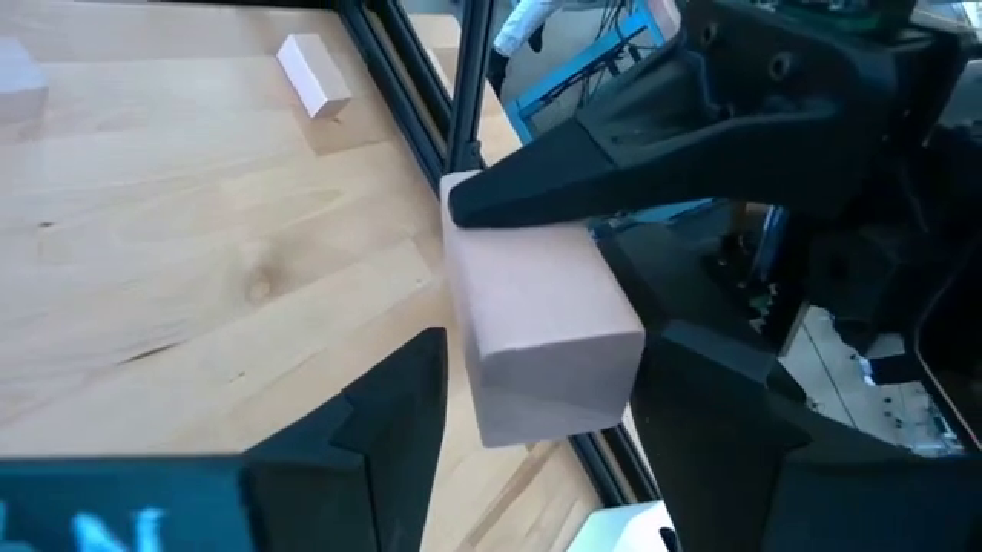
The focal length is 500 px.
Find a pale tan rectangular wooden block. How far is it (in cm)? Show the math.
Pixel: (312, 69)
Edges: (294, 85), (334, 63)
Size in pixels = sqrt((334 - 294)^2 + (85 - 63)^2) = 46 px
Real size ≈ 3.9 cm
Depth = focal length * real size / size in pixels = 500 * 3.9 / 46 = 42.4 cm
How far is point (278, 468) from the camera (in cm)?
3.9
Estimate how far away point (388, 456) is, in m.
0.067
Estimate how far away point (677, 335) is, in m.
0.133
